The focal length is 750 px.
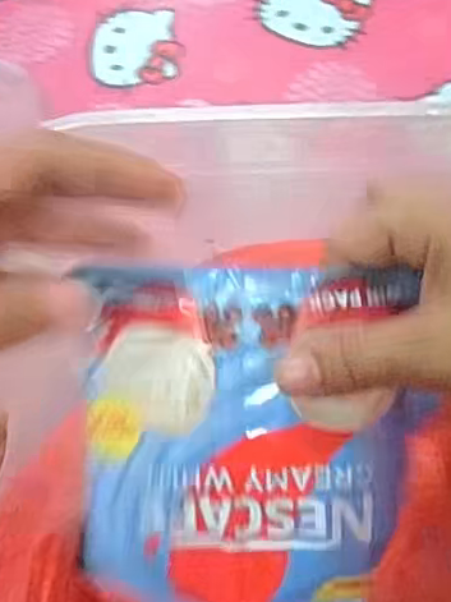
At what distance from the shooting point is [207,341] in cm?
25.2

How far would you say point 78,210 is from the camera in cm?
26.0

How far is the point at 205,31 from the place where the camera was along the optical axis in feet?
1.936

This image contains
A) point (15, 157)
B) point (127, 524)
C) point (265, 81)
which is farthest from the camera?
point (265, 81)

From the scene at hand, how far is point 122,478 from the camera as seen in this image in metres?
0.276

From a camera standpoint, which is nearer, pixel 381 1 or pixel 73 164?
pixel 73 164

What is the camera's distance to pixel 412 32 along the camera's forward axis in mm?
567

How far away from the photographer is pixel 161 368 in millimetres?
259

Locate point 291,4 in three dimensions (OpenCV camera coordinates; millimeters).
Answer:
(54, -242, 595)

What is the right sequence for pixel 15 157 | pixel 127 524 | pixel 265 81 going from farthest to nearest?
pixel 265 81 > pixel 127 524 > pixel 15 157

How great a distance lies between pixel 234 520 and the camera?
26.8 cm

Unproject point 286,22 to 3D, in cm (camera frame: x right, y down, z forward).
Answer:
(4.9, -22.5, 58.9)

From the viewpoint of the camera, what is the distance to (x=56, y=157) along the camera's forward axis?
22.1 cm

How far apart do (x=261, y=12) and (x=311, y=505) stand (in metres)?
0.449

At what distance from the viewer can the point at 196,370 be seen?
0.254 metres

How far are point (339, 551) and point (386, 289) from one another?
0.092m

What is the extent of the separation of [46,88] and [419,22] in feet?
0.978

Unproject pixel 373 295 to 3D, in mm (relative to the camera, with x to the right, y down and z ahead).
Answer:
(50, -2, 253)

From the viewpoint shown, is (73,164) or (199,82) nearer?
(73,164)

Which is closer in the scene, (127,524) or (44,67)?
(127,524)

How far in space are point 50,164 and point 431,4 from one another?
45.8 cm

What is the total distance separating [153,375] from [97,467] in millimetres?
43

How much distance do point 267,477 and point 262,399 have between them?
0.090 feet
